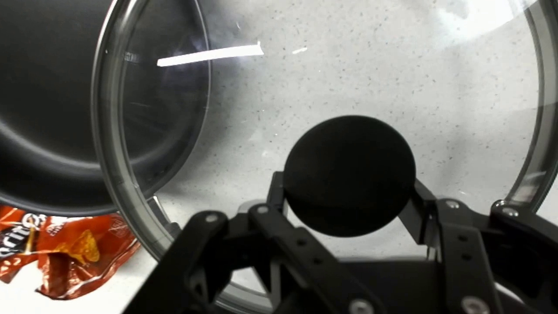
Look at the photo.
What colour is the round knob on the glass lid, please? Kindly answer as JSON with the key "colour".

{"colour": "black"}

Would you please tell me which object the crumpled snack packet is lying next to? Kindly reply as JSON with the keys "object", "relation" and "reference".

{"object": "crumpled snack packet", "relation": "next to", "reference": "black pan"}

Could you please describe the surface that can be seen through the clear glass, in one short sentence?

It is a pale, whitish-grey surface with small dark speckles.

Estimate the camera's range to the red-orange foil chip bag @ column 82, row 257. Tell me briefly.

It's 33.1 centimeters away.

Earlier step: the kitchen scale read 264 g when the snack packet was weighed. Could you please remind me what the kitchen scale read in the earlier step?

It read 264 g.

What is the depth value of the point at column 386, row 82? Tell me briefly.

Close to 29.4 centimeters.

